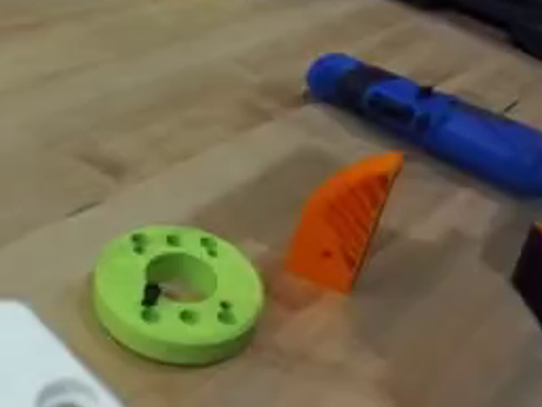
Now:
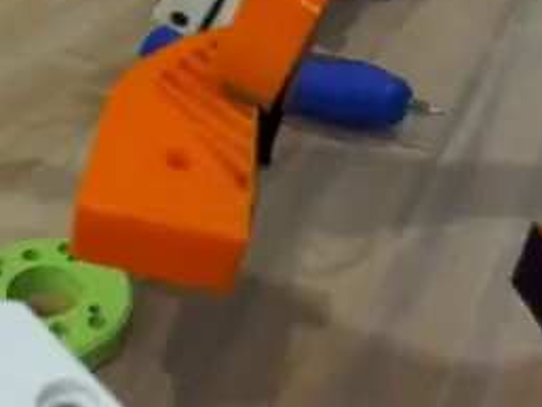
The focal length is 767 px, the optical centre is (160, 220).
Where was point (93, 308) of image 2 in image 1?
[224, 305]
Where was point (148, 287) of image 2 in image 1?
[278, 297]
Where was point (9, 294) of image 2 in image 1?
[147, 272]
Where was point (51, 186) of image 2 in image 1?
[200, 181]
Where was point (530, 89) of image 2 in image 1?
out of view
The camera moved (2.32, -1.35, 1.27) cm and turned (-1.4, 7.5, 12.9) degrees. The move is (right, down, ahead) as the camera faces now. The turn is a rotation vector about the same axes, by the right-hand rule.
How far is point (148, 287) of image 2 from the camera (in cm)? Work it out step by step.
Same point in image 1: (278, 297)
Lens distortion: small
With the camera's turn undone = (278, 297) rotated by (1.4, -7.5, -12.9) degrees = (189, 261)
Shift in x = 189 - 148 = 41 px
Pixels from centre = 189 - 160 = 29 px
Depth = (focal length * move right - pixels from centre * move ahead) / shift = (767 * 2.32 - 29 * 1.27) / 41 = (1779.44 - 36.83) / 41 = 1742.61 / 41 = 42.5 cm
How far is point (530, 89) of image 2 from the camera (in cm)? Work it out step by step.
Same point in image 1: out of view, so can't triangulate
Estimated depth: about 63.1 cm
